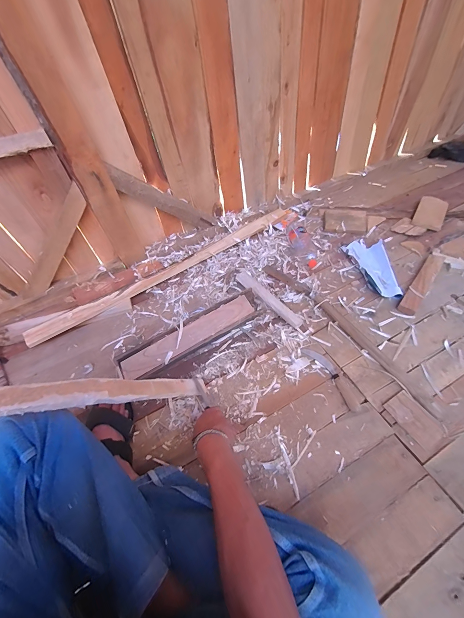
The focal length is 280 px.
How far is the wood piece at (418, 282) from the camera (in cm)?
86.4
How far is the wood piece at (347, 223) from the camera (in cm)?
106.2
